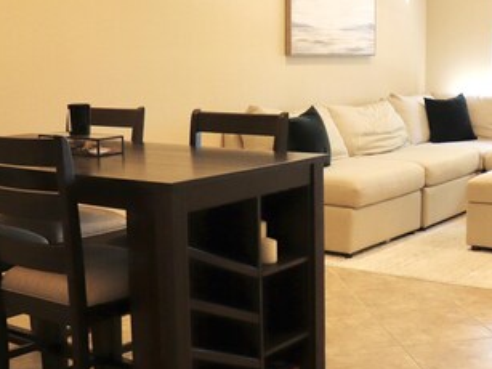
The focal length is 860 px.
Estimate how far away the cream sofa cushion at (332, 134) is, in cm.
576.4
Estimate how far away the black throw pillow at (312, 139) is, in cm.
513.3
